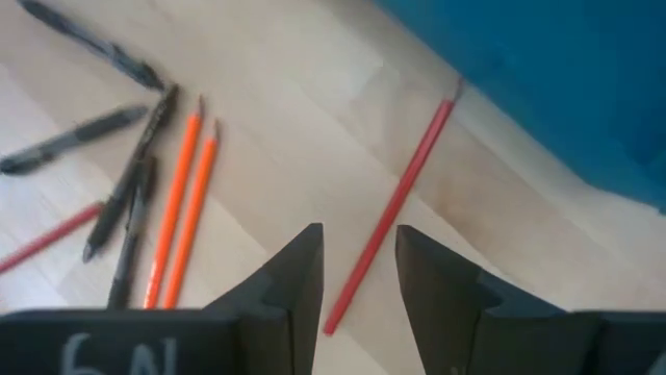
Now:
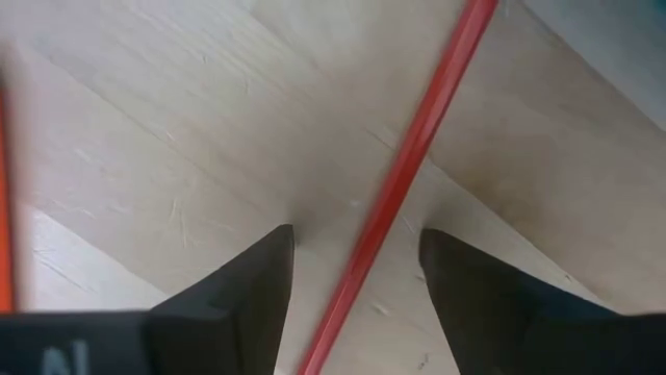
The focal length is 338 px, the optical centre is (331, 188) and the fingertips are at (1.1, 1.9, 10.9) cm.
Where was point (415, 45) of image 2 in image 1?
[410, 138]
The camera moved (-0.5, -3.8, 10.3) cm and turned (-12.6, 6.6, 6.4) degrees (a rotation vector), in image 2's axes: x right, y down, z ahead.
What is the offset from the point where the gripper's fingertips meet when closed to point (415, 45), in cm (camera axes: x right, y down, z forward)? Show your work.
Match in image 1: (410, 138)
Lens distortion: small
Corrected for the turn = (410, 138) rotated by (12.6, -6.6, -6.4) degrees = (363, 53)
Shift in x = 363 − 415 = -52 px
Pixels from centre = 363 − 331 = 32 px
Depth = (focal length × move right − pixels from centre × move ahead) / shift = (338 × (-0.5) − 32 × 10.3) / (-52) = (-169 − 329.6) / (-52) = -498.6 / (-52) = 9.6 cm
Right of the camera = (x − centre x) × depth / focal length = (415 − 331) × 9.6 / 338 = 2.4 cm
Down from the camera = (y − centre y) × depth / focal length = (45 − 188) × 9.6 / 338 = -4.1 cm
From the fingertips = (right, down, depth) − fingertips = (2.4, -4.1, 9.6) − (1.1, 1.9, 10.9) = (1.3, -6.0, -1.3) cm
Between the fingers? no
